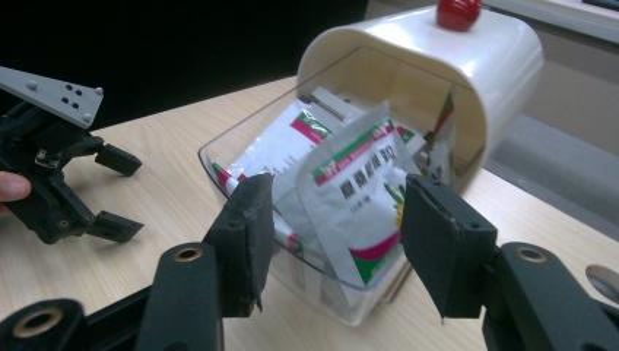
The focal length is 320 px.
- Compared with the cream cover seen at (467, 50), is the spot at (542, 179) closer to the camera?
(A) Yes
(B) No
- B
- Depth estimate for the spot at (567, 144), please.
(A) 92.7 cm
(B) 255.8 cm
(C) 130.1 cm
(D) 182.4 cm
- D
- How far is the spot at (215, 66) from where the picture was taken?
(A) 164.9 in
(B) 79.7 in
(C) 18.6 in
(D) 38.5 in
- D
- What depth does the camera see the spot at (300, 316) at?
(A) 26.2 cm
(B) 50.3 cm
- A
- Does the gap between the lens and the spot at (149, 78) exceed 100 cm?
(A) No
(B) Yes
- A
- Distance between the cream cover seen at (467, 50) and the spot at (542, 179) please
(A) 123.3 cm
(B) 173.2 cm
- B
